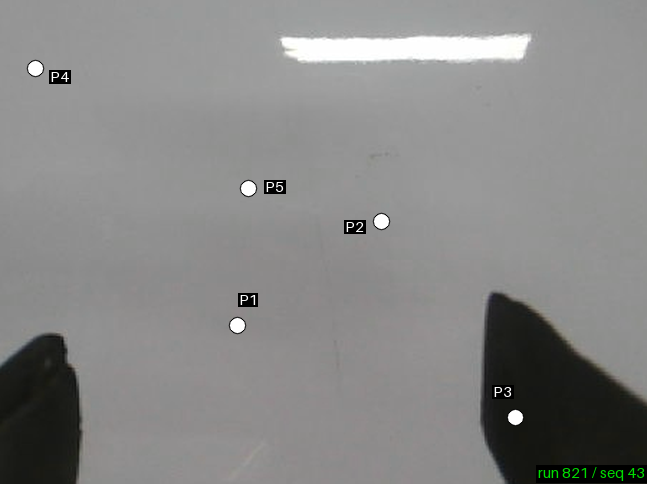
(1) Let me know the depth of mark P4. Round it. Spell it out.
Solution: Thirty-three centimetres.
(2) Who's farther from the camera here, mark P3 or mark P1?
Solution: Mark P1.
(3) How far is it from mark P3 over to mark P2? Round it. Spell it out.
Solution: Twenty-three centimetres.
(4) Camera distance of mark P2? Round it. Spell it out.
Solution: Thirty-four centimetres.
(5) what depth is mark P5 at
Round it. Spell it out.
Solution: Thirty-four centimetres.
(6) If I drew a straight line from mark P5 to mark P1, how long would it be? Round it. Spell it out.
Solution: Seven centimetres.
